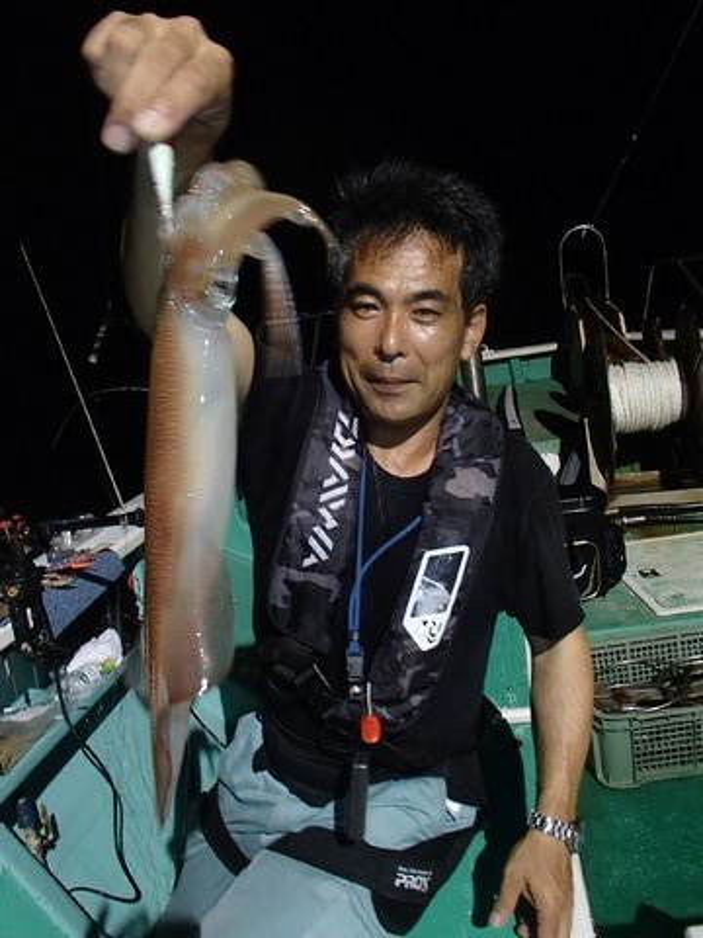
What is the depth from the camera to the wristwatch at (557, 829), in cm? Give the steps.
Opposite edges: (530, 813), (580, 841)
True size parallel to the image plane ~ 7.3 cm
Size in the image = sqrt((580 - 530)**2 + (841 - 813)**2) = 57 px
Focal length ~ 760 px
Distance = focal length * true size / size in the image = 760 * 7.3 / 57 = 97.3 cm
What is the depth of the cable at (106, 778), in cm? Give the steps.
Opposite edges: (62, 671), (75, 900)
True size parallel to the image plane ~ 30.7 cm
Size in the image = sqrt((75 - 62)**2 + (900 - 671)**2) = 229 px
Distance = focal length * true size / size in the image = 760 * 30.7 / 229 = 101.9 cm
